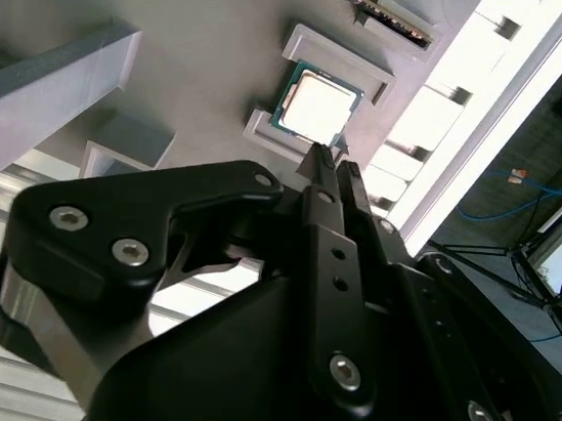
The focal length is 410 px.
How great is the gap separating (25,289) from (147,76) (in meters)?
0.166

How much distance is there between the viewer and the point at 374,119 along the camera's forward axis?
222 mm

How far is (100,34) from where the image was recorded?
183 millimetres

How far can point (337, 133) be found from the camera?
8.50 inches

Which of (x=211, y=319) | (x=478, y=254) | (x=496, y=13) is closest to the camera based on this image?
(x=211, y=319)

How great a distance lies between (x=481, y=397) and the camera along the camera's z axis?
0.069m

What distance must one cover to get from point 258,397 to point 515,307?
166.9cm

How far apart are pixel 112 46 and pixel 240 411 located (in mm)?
173

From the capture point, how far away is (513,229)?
129.1 cm

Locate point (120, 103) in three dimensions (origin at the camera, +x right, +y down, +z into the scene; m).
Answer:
(-0.088, -0.059, 0.225)

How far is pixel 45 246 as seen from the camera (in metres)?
0.069

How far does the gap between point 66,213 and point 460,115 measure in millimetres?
215

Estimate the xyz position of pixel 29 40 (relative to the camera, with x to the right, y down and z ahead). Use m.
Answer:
(-0.129, -0.087, 0.209)

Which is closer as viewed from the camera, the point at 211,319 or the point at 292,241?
the point at 211,319

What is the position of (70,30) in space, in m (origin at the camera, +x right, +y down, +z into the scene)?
(-0.106, -0.091, 0.205)

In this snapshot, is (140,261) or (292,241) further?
(292,241)

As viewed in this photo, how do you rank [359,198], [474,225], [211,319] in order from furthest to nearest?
[474,225] > [359,198] > [211,319]

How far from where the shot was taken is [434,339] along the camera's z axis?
7.8cm

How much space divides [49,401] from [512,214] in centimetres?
130.0

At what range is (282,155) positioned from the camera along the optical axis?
0.733 feet

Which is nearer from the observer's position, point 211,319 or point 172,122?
point 211,319

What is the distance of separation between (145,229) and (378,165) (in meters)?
0.190

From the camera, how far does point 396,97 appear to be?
0.215m
